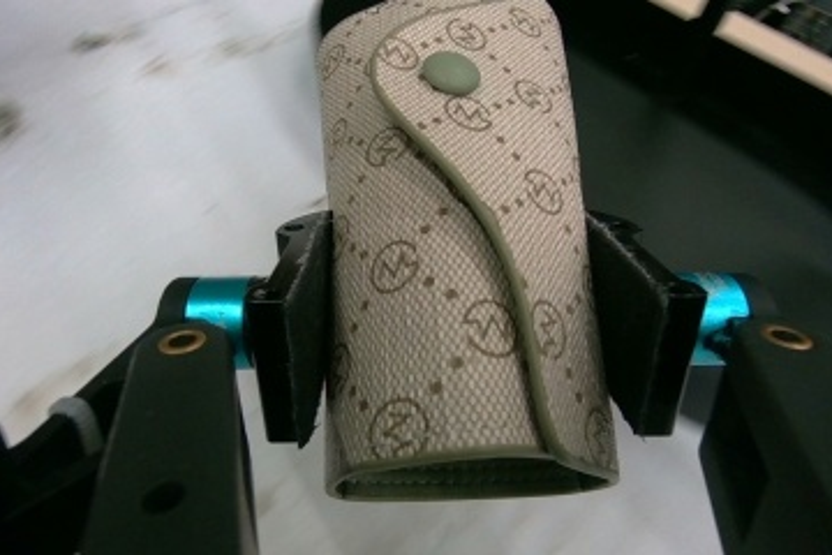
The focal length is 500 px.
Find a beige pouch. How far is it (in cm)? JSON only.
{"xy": [470, 415], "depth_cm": 7.7}
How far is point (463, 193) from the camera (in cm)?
8.8
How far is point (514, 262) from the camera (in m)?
0.08
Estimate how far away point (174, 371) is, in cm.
6.6
